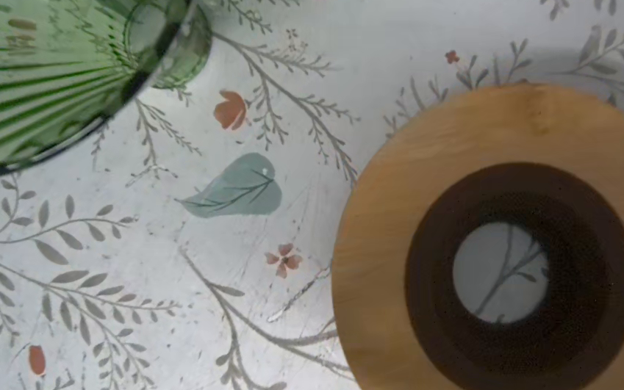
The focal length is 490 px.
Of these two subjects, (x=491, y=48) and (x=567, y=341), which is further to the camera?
(x=491, y=48)

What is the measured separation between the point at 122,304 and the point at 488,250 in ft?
0.41

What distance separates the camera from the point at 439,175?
0.13 meters

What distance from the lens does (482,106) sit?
0.424 ft

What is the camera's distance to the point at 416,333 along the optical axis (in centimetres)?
13.1

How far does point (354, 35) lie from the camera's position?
16.3cm

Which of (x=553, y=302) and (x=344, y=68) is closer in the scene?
(x=553, y=302)

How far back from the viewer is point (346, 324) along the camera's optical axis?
13.5 centimetres

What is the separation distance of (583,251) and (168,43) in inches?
4.47

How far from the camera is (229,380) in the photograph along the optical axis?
0.17 meters

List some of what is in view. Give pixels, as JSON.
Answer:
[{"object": "wooden ring", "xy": [372, 287]}]

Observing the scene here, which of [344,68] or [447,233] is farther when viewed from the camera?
[344,68]

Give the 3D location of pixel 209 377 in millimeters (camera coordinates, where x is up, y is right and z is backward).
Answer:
(-58, -34, -168)

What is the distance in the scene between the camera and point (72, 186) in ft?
0.59

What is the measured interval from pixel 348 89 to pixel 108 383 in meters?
0.12

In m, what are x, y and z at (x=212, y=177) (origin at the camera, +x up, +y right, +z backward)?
(0.005, -0.032, -0.170)

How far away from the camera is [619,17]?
0.15 metres

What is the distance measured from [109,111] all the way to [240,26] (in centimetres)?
8.9
